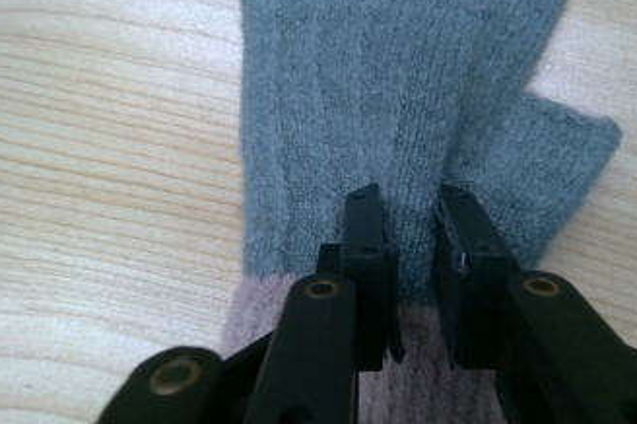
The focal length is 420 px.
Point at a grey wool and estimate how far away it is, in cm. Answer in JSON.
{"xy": [395, 43], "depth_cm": 9.9}
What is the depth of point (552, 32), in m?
0.112
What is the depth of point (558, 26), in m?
0.115
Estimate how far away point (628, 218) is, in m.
0.114
